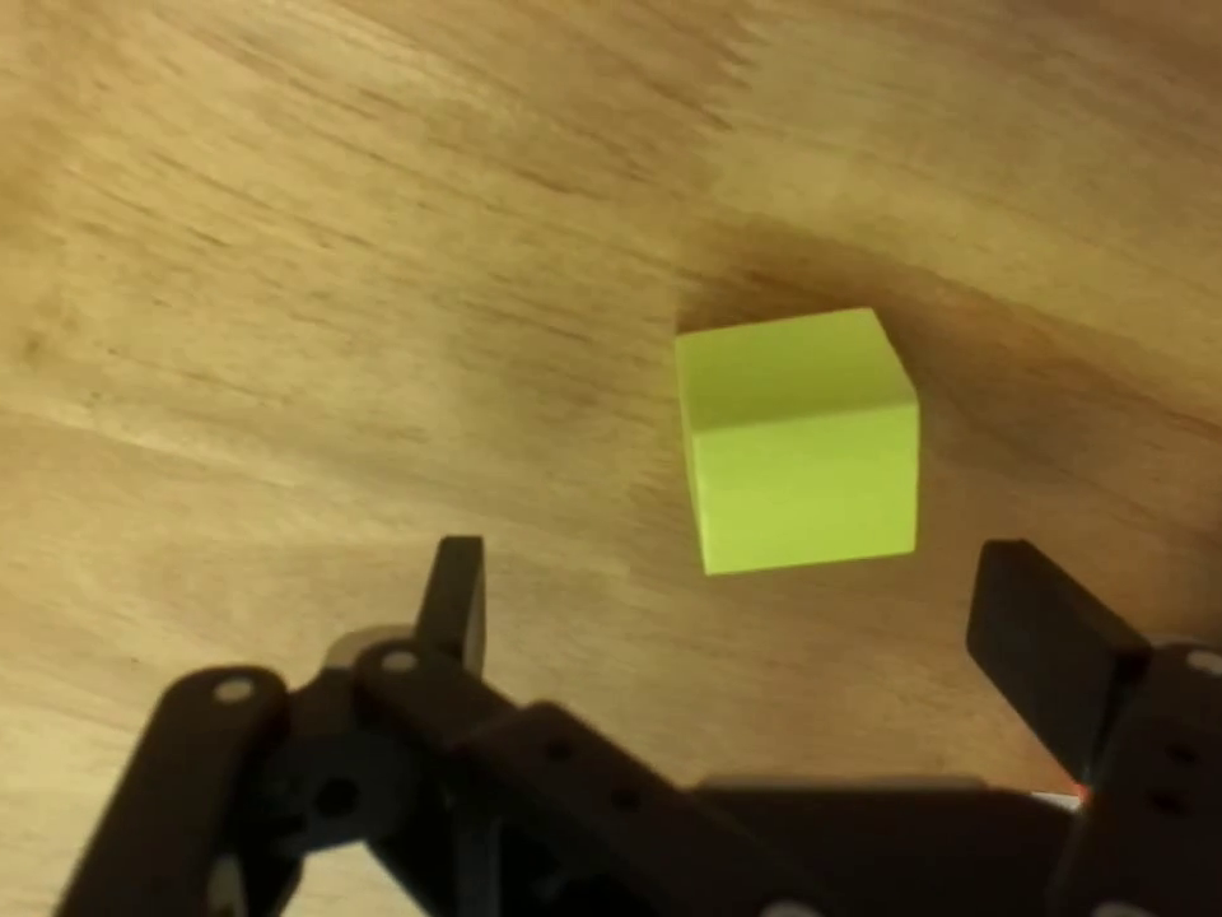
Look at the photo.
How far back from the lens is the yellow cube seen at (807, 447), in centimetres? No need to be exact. 14
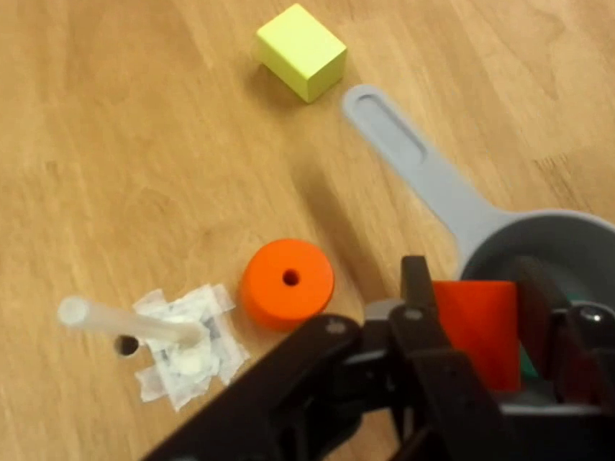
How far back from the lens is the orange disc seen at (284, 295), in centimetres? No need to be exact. 22
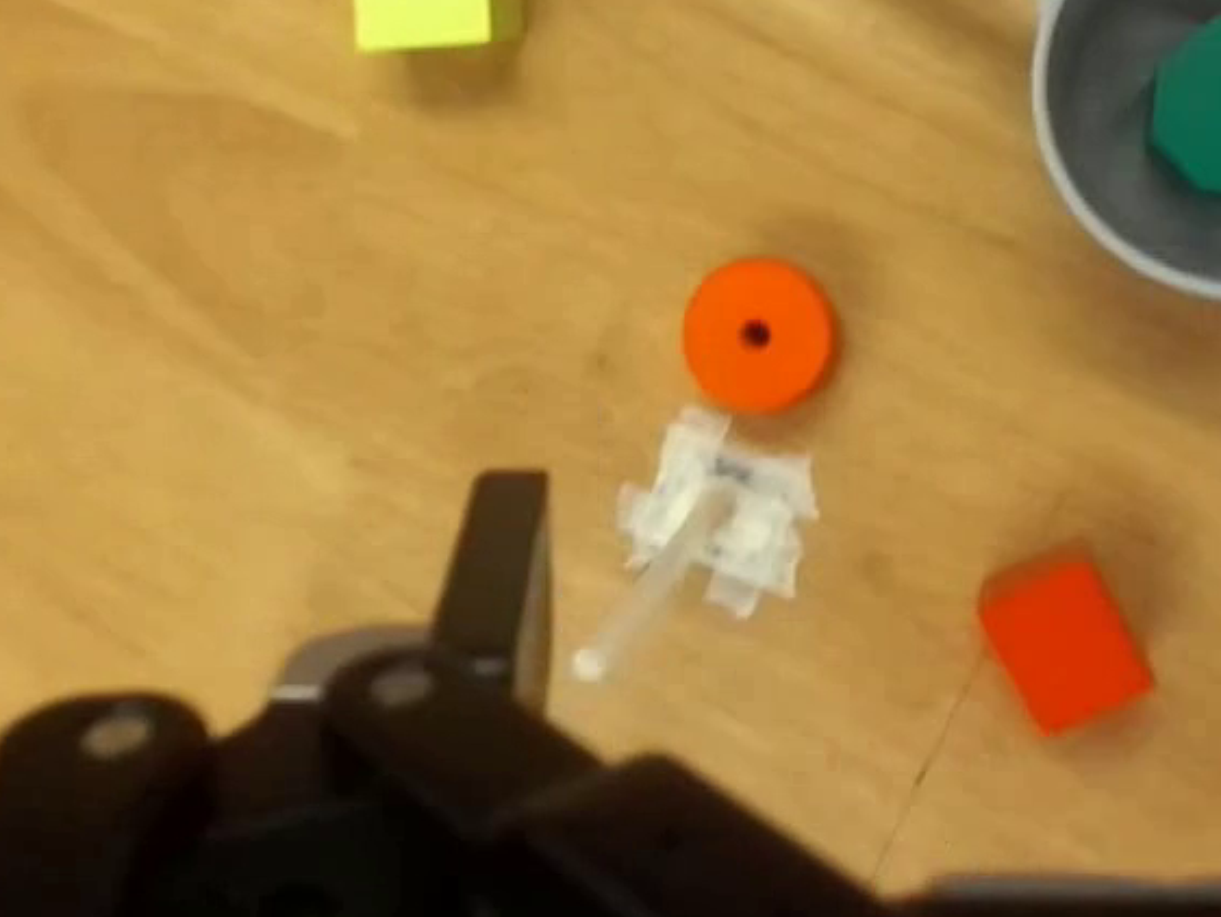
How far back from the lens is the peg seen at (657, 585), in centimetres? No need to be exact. 34
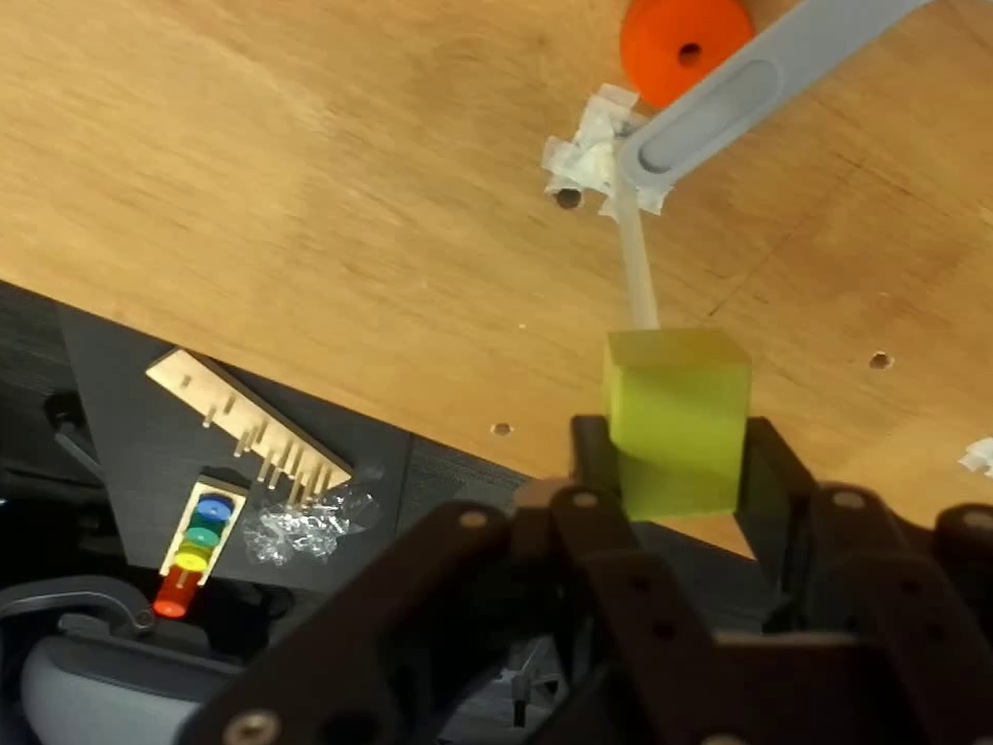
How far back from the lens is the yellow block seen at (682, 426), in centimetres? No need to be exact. 15
